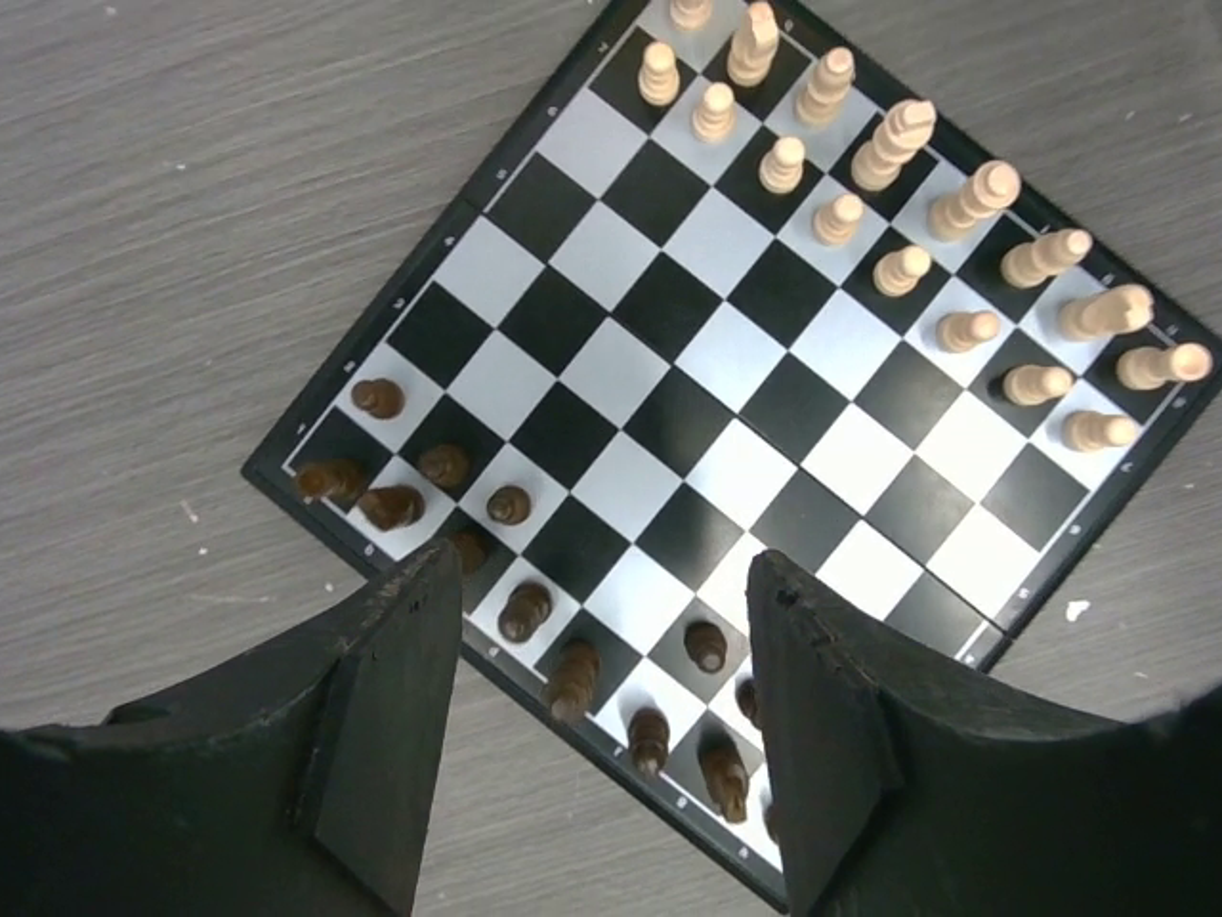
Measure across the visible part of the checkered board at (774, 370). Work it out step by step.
Physical size ≈ 28.0 cm
Edges: (514, 697), (963, 136)
Size in pixels = √((963 − 514)² + (697 − 136)²) = 719 px
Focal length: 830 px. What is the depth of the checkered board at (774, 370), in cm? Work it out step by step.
Depth = focal length × physical size / size in pixels = 830 × 28.0 / 719 = 32.3 cm
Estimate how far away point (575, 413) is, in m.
0.323
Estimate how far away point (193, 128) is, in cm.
34.3
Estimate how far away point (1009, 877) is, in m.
0.057
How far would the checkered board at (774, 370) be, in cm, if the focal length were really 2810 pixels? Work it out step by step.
Depth = focal length × physical size / size in pixels = 2810 × 28.0 / 719 = 109.4 cm
